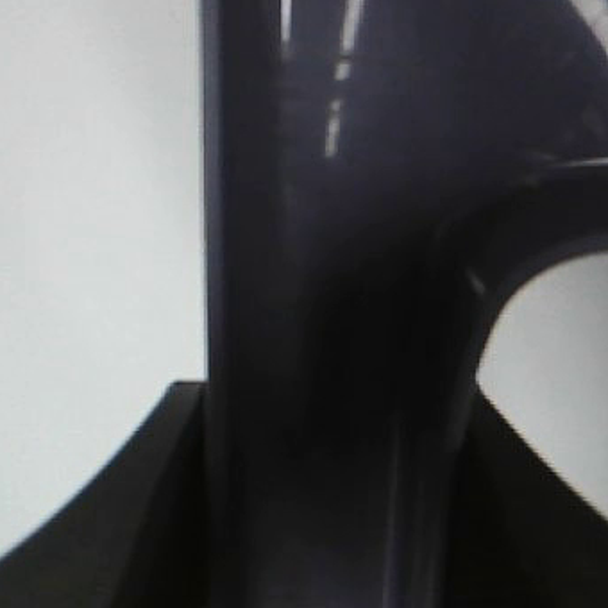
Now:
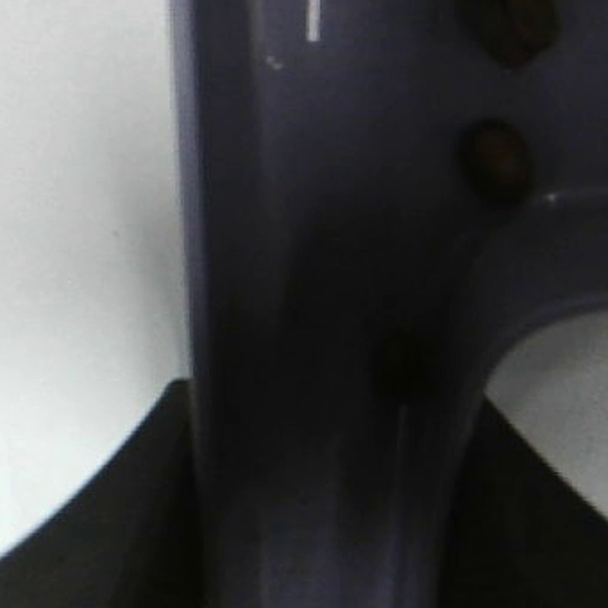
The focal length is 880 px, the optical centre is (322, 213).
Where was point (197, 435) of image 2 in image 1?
on the gripper
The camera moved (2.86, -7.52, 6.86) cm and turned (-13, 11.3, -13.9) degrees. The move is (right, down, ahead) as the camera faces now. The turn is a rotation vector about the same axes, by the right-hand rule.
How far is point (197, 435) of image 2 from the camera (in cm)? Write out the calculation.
Same point in image 1: it moves with the camera, so can't triangulate
Depth ≈ 10.1 cm
